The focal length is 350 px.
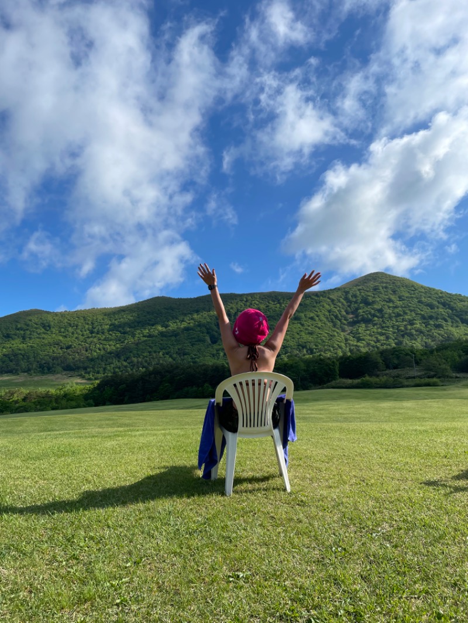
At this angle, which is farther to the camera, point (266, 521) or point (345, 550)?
point (266, 521)

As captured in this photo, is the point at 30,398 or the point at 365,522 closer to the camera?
the point at 365,522

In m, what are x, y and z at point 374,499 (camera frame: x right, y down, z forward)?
(1.36, 1.84, 3.43)

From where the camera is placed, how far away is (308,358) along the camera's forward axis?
60.6 metres

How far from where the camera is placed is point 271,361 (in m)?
4.40

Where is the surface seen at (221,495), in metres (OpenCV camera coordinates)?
(-0.13, 1.96, 3.77)

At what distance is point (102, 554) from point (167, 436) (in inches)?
296

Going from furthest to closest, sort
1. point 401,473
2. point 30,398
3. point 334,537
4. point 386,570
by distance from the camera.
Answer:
point 30,398
point 401,473
point 334,537
point 386,570

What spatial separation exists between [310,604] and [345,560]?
524 millimetres

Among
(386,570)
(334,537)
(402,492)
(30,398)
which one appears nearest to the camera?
(386,570)

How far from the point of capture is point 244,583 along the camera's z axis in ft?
6.88

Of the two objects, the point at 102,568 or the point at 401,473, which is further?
the point at 401,473

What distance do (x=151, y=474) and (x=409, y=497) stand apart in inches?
125

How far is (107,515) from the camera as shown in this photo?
10.5ft

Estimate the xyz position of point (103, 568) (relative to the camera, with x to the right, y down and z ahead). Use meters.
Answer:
(-0.84, 1.66, 2.28)

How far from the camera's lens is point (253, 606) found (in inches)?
73.8

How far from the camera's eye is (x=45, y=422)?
60.8 ft

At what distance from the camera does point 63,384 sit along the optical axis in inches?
3086

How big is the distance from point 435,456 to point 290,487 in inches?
115

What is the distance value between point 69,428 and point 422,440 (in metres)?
13.7

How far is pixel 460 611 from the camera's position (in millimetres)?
1803

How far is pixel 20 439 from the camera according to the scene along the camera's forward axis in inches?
396

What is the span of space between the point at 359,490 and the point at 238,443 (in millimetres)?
3869
